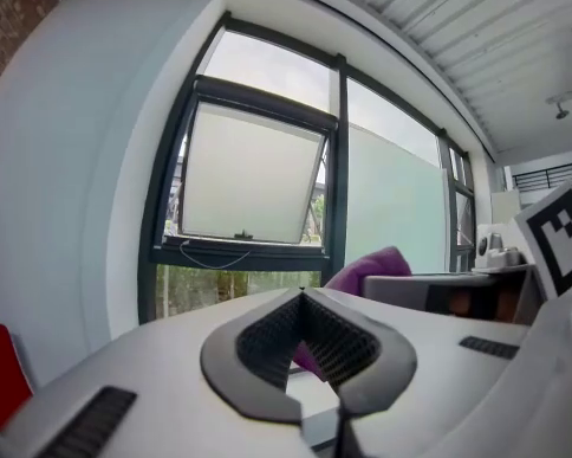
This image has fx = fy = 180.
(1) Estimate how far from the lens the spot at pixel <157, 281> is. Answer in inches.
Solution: 30.2 in
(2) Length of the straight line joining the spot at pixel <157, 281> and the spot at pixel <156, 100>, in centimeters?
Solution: 77.1 cm
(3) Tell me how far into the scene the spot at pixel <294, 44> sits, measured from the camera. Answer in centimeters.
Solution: 89.8 cm
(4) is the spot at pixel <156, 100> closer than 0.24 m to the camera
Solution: nope
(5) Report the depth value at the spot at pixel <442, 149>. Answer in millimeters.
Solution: 1554 mm
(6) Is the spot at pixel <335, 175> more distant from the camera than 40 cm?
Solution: yep
